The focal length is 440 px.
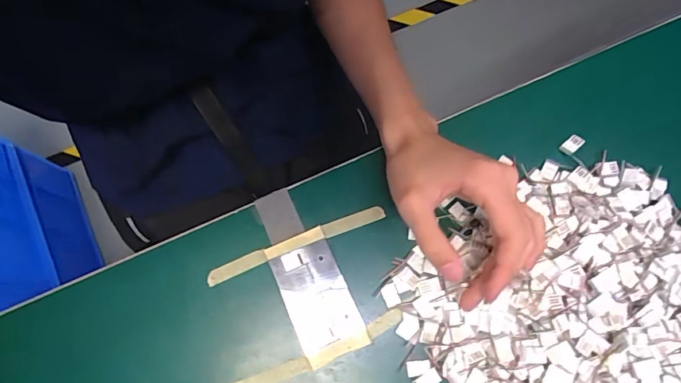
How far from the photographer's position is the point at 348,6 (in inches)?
16.33

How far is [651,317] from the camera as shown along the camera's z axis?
0.33 meters

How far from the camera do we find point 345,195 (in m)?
0.38

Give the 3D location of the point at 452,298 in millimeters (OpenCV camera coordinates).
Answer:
(90, 85, 348)

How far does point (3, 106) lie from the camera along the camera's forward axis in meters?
1.02

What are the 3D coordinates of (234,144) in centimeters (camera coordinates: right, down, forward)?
(-11.6, -5.1, 47.6)

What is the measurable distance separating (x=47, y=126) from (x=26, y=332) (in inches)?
36.85

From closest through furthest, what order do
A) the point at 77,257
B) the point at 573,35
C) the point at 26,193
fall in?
the point at 26,193, the point at 77,257, the point at 573,35

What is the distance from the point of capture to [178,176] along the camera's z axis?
480mm

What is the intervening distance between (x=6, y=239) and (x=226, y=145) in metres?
0.62

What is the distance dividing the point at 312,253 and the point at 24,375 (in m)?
0.25

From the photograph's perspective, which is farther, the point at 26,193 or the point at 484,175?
the point at 26,193

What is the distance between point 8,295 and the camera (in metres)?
0.78

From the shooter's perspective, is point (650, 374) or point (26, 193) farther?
point (26, 193)

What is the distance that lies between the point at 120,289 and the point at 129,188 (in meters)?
0.16

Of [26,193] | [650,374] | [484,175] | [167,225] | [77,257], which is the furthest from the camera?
[77,257]

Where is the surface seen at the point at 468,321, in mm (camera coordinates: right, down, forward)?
(99, 101, 339)

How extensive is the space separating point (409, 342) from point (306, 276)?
97mm

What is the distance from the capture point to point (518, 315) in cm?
33.5

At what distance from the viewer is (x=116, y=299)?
39.1 centimetres

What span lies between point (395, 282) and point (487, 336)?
80 millimetres

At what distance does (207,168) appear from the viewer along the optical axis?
1.578ft

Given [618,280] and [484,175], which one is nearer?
[484,175]
